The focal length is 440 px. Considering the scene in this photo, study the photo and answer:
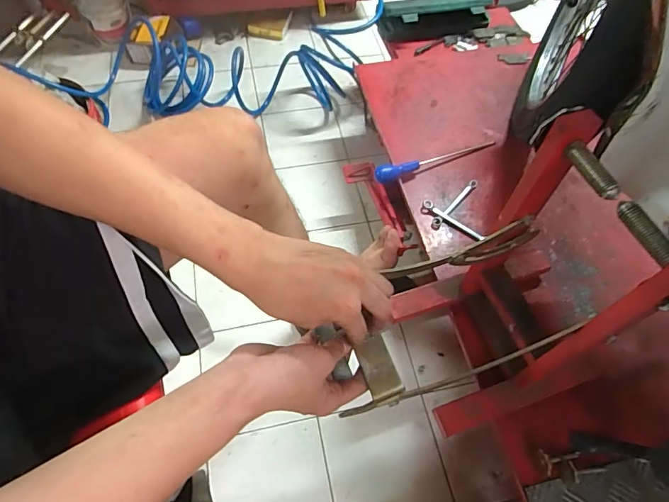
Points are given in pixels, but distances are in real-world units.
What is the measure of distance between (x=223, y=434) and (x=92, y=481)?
0.082m

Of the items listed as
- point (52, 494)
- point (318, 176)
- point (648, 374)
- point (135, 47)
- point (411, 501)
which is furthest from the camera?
point (135, 47)

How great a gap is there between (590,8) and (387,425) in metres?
0.786

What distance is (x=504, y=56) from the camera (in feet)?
3.328

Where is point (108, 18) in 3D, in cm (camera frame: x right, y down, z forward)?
(-61.9, -63.7, 120.7)

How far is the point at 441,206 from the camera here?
807 millimetres

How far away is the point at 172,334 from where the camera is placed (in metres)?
0.452

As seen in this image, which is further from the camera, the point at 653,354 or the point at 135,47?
the point at 135,47

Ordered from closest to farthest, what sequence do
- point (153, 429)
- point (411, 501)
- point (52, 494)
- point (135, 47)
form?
1. point (52, 494)
2. point (153, 429)
3. point (411, 501)
4. point (135, 47)

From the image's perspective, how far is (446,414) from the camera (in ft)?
1.992

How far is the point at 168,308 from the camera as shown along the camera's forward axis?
1.443 feet

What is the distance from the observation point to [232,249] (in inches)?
13.31

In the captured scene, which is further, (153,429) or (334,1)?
(334,1)

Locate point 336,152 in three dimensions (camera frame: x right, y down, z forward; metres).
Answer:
(0.006, -0.247, 1.106)

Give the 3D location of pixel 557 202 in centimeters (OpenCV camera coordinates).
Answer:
(42.2, -9.2, 83.3)

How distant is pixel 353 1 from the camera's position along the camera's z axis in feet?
4.335

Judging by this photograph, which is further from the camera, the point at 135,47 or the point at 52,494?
the point at 135,47

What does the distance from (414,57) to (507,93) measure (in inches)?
9.02

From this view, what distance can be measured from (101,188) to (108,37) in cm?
119.2

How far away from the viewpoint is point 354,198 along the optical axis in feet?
3.411

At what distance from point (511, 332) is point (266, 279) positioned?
398mm

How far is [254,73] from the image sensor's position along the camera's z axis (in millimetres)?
1249

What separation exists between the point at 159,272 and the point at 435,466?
0.607 meters
